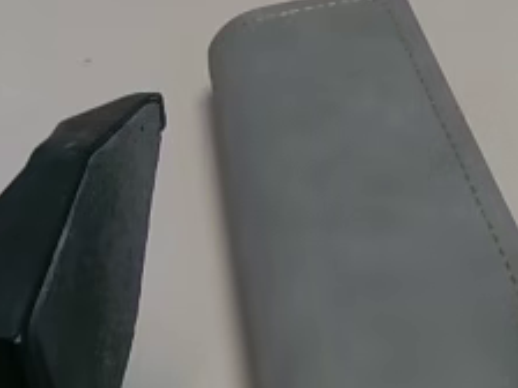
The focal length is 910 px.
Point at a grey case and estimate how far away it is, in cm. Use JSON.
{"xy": [408, 333], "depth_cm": 16.2}
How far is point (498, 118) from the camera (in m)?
0.250
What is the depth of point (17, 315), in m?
0.078
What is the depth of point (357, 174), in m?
0.194
